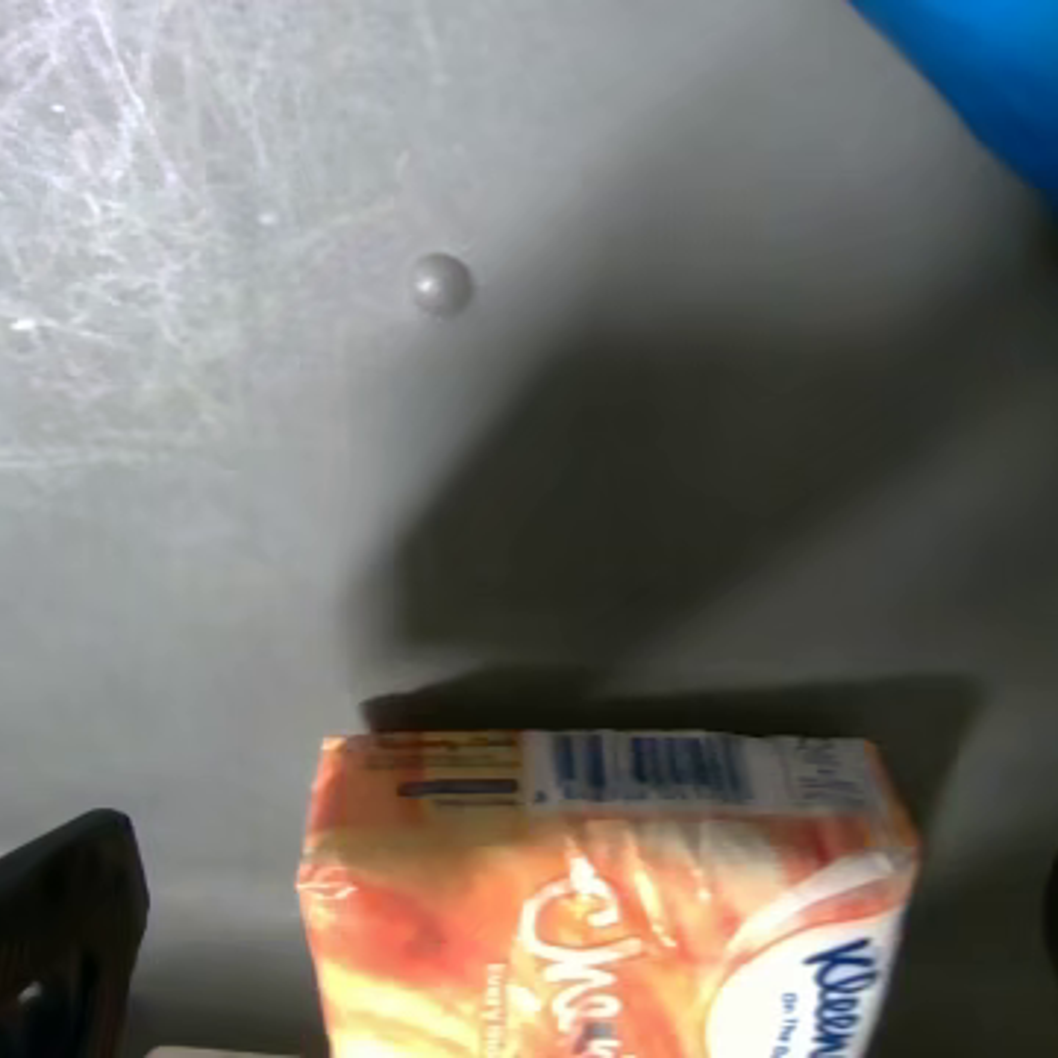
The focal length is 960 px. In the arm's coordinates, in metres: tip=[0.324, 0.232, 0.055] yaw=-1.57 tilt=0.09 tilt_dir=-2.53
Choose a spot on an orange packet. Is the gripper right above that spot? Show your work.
Orange packet: at (598, 894)
Where the gripper would land: (569, 655)
Gap right in the picture ~ 0.003 m
Gap up in the picture ~ -0.015 m
Picture right, in the arm's axes = (cos(yaw), sin(yaw)) = (cos(-1.57), sin(-1.57)) = (0.001, -1.000)
Picture up, in the arm's axes = (-sin(yaw), cos(yaw)) = (1.000, 0.001)
Move = gap right * picture right + gap up * picture up = 0.003 * (0.001, -1.000) + (-0.015) * (1.000, 0.001) = (-0.015, -0.003) m
New position = tip + move = (0.324, 0.232) + (-0.015, -0.003) = (0.309, 0.229) m
Length of the move = sqrt((-0.015)**2 + (-0.003)**2) = 0.015 m
Lined up (within 0.02 m)? 0.015 < 0.02, so yes
